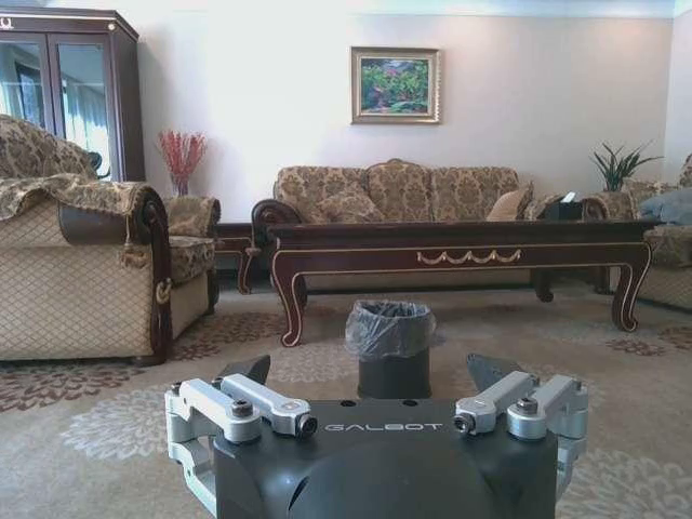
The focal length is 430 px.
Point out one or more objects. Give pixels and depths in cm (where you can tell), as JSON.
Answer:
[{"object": "table", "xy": [465, 233]}, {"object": "bin", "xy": [393, 347], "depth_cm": 120.4}]

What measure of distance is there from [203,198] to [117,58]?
5.813 feet

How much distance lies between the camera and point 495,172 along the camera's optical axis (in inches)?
141.53

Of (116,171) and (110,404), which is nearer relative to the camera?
(110,404)

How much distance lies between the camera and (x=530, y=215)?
3.079 m

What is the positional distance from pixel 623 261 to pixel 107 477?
2.050 m

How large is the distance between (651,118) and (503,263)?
333.7cm

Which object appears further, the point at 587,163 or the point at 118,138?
the point at 587,163

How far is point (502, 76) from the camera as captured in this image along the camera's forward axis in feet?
12.494

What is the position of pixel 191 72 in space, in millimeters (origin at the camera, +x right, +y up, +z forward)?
(-1326, 1639, 3600)

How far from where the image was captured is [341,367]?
1.552 meters

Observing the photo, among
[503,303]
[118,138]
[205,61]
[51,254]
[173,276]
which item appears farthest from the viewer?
[205,61]

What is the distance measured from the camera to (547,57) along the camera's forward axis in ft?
12.543

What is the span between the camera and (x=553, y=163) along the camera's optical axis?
3.920 m

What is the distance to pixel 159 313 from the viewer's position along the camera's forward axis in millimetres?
1568

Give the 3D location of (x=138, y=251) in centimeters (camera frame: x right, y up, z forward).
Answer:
(-68.5, 4.7, 139.1)

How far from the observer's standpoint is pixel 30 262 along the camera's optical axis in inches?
57.15

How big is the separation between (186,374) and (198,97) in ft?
9.498
